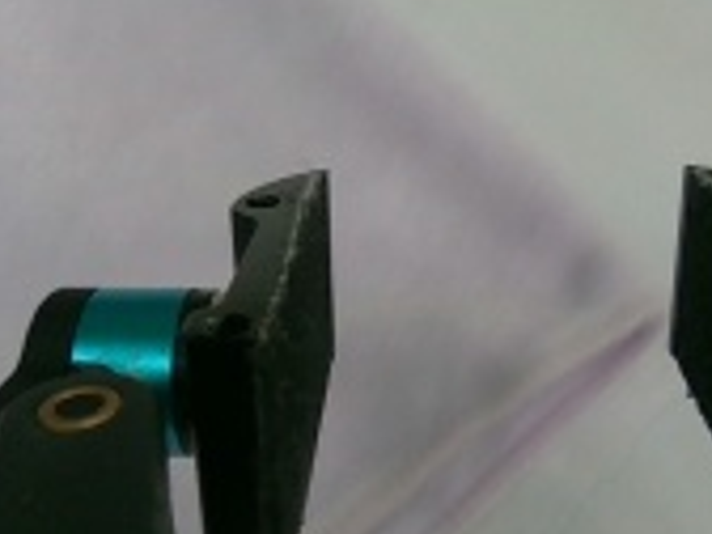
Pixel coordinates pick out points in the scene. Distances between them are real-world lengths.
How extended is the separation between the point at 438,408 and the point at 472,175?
51 millimetres

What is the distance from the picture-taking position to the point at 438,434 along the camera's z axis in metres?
0.174

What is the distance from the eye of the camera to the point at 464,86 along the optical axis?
20.5 centimetres

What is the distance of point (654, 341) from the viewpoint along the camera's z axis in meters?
0.181

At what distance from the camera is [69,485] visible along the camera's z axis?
6.3cm

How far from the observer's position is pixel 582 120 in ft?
0.660

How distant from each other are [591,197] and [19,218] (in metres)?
0.120

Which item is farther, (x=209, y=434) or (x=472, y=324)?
(x=472, y=324)

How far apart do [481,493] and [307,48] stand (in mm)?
105

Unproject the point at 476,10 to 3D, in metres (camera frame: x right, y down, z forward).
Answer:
(0.029, -0.061, 0.213)

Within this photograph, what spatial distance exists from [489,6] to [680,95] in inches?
1.93

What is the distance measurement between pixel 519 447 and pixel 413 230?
4.8 centimetres

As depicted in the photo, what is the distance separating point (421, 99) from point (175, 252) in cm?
6.3

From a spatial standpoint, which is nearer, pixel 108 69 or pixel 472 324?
pixel 472 324

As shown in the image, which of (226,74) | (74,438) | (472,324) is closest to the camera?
(74,438)

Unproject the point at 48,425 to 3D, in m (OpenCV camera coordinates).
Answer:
(-0.022, 0.012, 0.069)

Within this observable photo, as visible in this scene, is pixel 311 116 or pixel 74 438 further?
pixel 311 116

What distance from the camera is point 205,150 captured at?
0.654 feet

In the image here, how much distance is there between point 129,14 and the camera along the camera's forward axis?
21.4 centimetres

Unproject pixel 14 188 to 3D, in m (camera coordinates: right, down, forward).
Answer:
(-0.072, -0.017, 0.198)

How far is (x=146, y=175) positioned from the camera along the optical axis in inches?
7.78

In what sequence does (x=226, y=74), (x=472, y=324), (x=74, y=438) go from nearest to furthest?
(x=74, y=438), (x=472, y=324), (x=226, y=74)

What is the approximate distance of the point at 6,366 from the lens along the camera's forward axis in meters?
0.183
